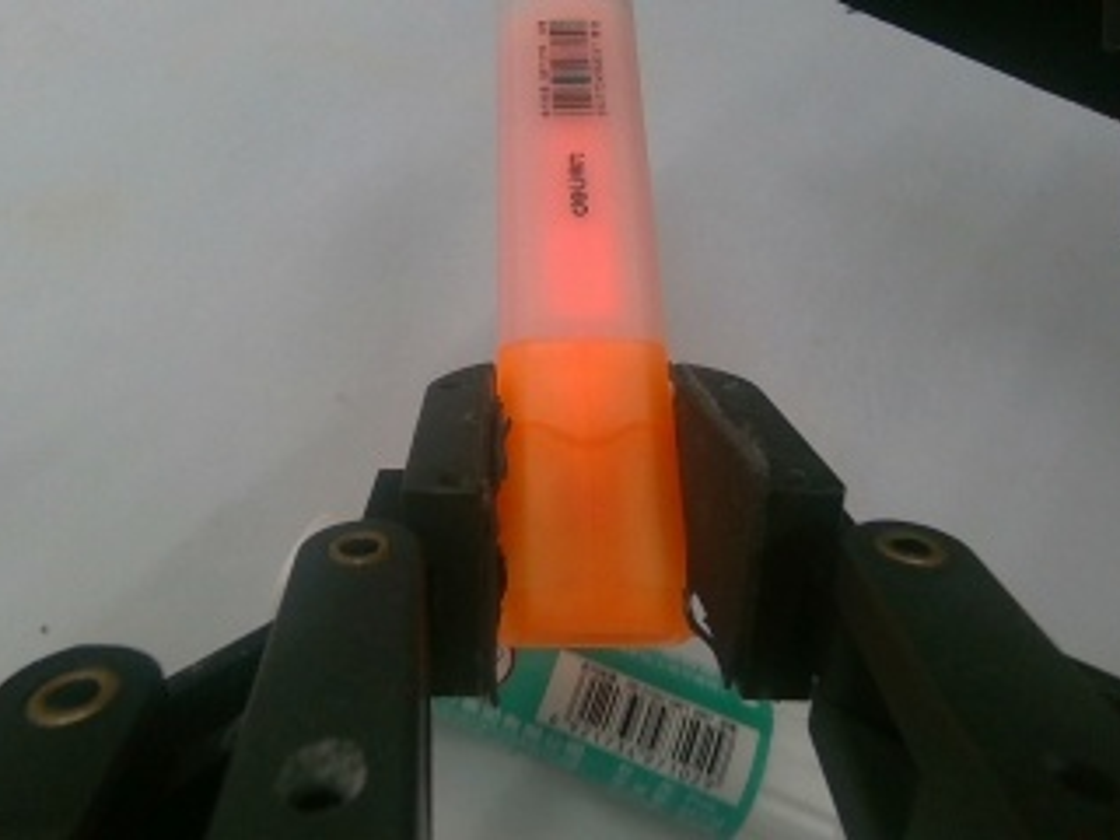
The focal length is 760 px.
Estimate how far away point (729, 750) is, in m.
0.115
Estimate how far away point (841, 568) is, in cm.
7.1
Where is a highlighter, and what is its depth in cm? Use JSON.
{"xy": [586, 495], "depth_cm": 8.5}
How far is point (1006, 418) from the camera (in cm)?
18.2
